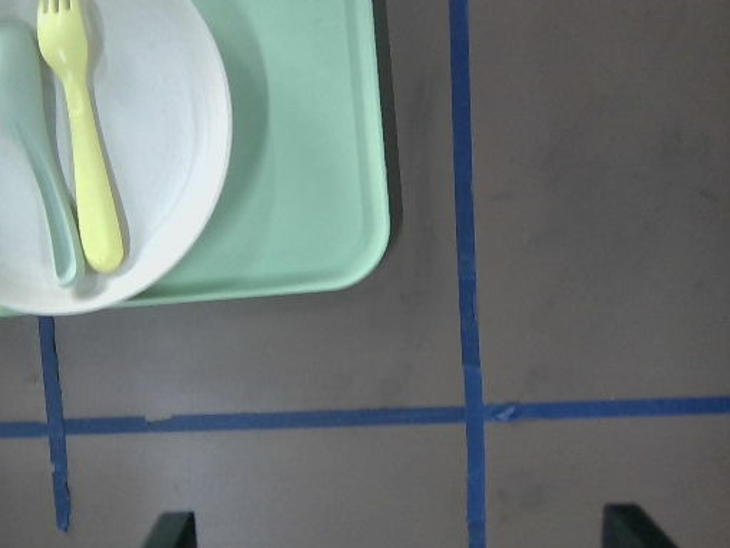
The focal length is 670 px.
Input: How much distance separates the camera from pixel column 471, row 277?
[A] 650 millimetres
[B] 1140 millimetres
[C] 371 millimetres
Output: [C]
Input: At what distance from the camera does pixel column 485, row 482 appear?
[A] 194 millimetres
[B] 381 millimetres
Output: [B]
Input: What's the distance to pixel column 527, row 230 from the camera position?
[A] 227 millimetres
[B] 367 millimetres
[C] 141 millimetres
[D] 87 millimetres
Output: [B]
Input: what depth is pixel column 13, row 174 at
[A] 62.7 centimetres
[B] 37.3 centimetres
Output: [B]
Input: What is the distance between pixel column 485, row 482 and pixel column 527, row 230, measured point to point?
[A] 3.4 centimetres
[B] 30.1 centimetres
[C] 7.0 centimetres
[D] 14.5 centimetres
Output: [D]
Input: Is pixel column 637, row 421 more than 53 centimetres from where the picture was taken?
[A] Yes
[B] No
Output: [B]
